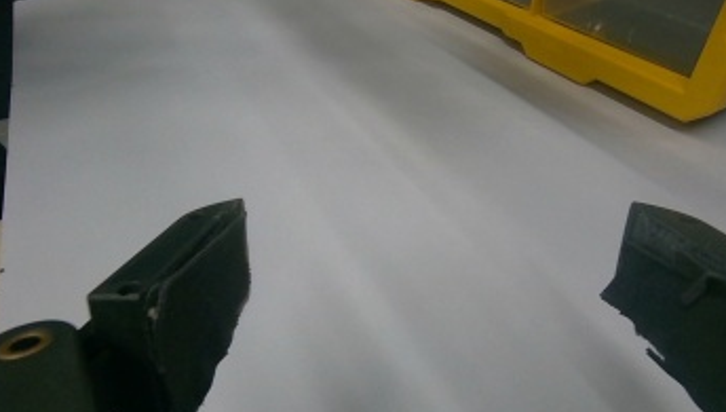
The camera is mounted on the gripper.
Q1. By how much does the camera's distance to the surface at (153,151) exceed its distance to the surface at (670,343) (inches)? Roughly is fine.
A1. ~8 inches

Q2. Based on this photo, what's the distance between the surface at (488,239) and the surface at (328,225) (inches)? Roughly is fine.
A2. ~3 inches

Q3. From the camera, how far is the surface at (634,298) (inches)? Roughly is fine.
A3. ~3 inches

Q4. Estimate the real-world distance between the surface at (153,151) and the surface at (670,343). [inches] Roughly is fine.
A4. ~11 inches

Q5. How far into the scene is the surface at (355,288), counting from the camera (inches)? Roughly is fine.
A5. ~7 inches

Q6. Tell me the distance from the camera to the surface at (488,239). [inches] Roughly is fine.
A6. ~8 inches

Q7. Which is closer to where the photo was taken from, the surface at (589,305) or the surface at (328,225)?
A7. The surface at (589,305)

